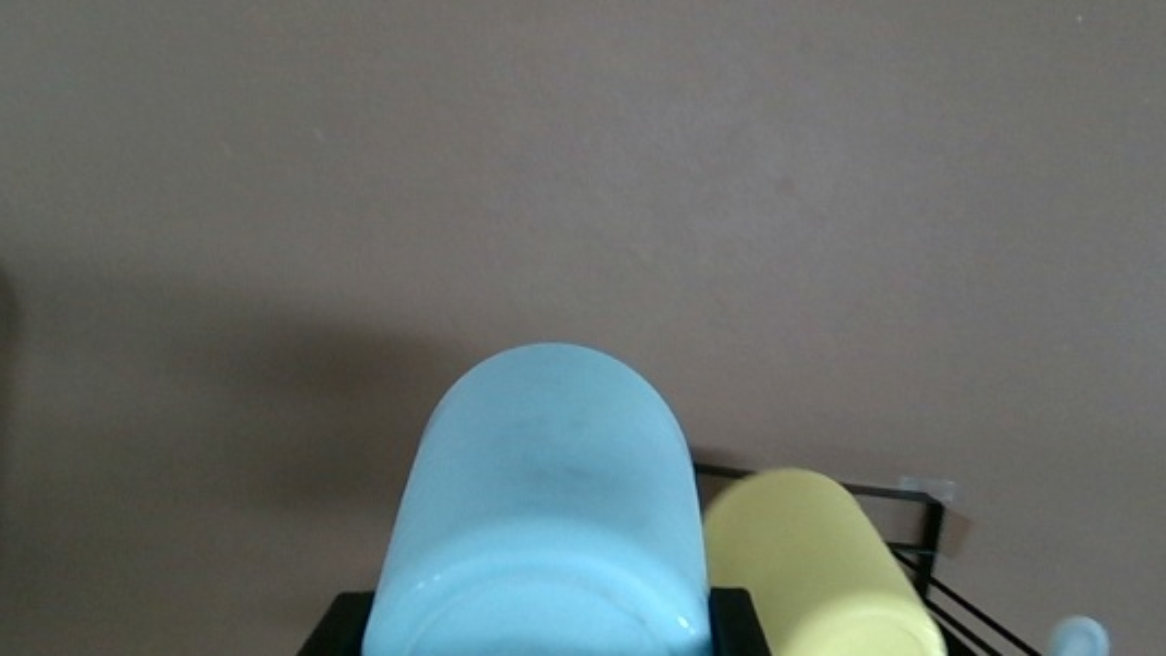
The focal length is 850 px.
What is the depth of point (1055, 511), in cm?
45.8
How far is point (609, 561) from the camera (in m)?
0.126
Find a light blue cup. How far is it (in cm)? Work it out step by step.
Position in the image: (539, 637)
Edges: (380, 582), (705, 582)
Size in the image = 705 - 380 = 325 px
True size ≈ 5.1 cm
Distance from the camera = focal length · true size / size in the image = 850 · 5.1 / 325 = 13.3 cm
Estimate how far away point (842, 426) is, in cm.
43.3
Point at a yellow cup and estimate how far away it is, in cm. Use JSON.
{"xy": [844, 620], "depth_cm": 26.2}
